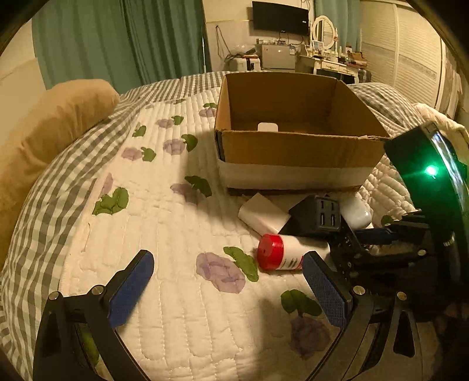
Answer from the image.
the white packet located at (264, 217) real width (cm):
5.3
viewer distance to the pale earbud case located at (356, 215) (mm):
183
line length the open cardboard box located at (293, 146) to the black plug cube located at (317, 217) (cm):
7.4
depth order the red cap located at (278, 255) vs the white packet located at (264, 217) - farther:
white packet
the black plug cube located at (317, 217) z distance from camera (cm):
16.0
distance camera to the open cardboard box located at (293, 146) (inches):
6.6
